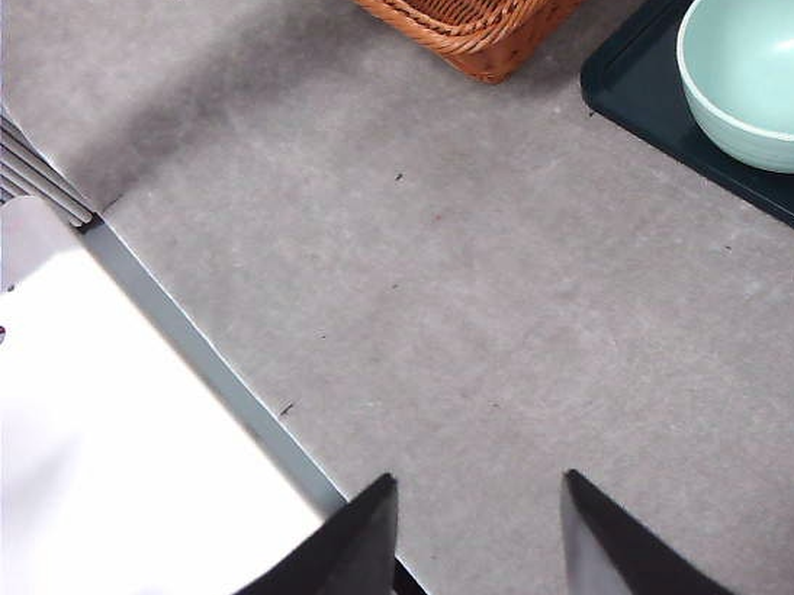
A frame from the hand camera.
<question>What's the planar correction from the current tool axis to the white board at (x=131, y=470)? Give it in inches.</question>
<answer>Move the gripper 7.4 inches left and 4.9 inches down.</answer>
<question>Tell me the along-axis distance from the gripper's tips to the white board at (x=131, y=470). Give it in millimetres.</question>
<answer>Approximately 204 millimetres.</answer>
